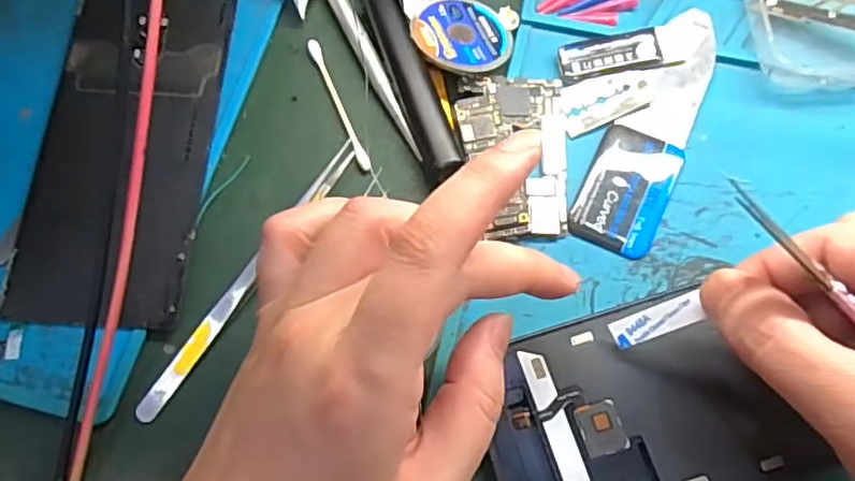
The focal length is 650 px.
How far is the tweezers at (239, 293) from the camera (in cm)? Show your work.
Edge pixels: (347, 147), (138, 422)
Real size across the view ≈ 14.1 cm
Size in pixels = √((347 − 138)² + (422 − 147)²) = 345 px
Depth = focal length × real size ÷ size in pixels = 650 × 14.1 ÷ 345 = 26.6 cm
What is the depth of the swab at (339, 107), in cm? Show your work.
Edge pixels: (310, 39), (368, 172)
Real size across the view ≈ 6.5 cm
Size in pixels = √((368 − 310)² + (172 − 39)²) = 145 px
Depth = focal length × real size ÷ size in pixels = 650 × 6.5 ÷ 145 = 29.1 cm
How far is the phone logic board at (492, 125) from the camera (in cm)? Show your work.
Edge pixels: (508, 78), (508, 239)
Real size across the view ≈ 6.8 cm
Size in pixels = 239 − 78 = 161 px
Depth = focal length × real size ÷ size in pixels = 650 × 6.8 ÷ 161 = 27.5 cm
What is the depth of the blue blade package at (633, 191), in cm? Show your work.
Edge pixels: (647, 135), (603, 248)
Real size across the view ≈ 5.1 cm
Size in pixels = √((647 − 603)² + (248 − 135)²) = 121 px
Depth = focal length × real size ÷ size in pixels = 650 × 5.1 ÷ 121 = 27.4 cm
